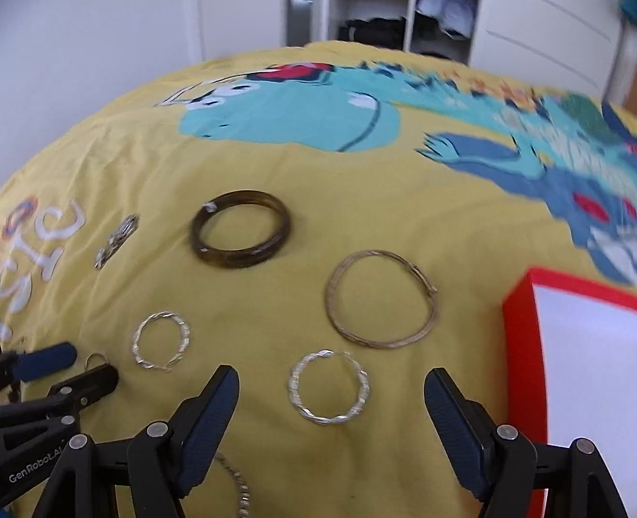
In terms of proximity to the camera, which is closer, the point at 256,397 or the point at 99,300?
the point at 256,397

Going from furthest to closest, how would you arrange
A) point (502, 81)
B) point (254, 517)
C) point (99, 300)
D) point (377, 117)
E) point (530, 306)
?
point (502, 81) > point (377, 117) > point (99, 300) > point (530, 306) > point (254, 517)

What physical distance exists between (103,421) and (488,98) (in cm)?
77.8

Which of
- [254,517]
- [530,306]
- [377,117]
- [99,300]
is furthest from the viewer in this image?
[377,117]

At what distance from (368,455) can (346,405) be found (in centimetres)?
2.8

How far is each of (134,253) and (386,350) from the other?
0.643 ft

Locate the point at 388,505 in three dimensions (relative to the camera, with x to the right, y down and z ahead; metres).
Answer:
(0.030, 0.108, 0.096)

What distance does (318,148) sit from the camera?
29.3 cm

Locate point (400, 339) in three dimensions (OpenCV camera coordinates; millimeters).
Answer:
(45, 44, 155)

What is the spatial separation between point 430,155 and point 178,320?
27.9cm

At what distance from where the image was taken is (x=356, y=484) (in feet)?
0.343

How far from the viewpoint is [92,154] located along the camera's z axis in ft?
1.091

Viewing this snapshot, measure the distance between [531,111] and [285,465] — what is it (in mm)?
790

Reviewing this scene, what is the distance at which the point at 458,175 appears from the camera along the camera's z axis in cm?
26.5

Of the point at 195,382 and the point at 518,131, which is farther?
the point at 518,131

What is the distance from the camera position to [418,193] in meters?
0.243

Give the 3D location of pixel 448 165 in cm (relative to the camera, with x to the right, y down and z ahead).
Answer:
(13.2, -10.1, 27.9)

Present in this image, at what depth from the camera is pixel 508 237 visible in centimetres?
20.7

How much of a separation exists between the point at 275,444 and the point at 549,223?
0.287 m

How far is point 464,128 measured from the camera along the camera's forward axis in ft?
1.157

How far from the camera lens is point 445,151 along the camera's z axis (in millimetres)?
300

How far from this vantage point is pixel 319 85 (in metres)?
0.465

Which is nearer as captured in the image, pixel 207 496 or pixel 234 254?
pixel 207 496
